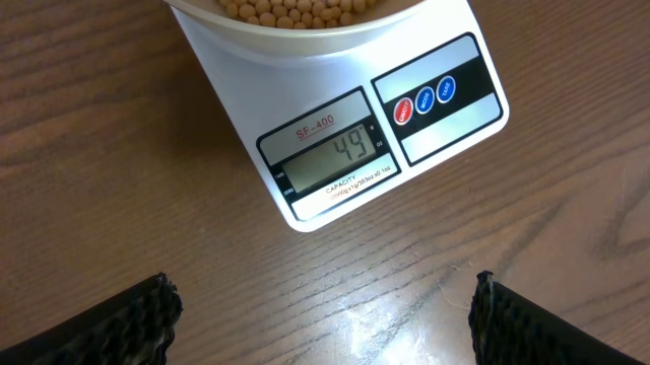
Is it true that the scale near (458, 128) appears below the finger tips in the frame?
no

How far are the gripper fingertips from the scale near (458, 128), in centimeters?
14.5 centimeters

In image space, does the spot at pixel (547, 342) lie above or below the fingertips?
below

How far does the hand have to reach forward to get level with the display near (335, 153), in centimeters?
10.6 centimeters

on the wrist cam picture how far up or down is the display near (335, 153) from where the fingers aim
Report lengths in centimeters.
up by 0.5 centimeters

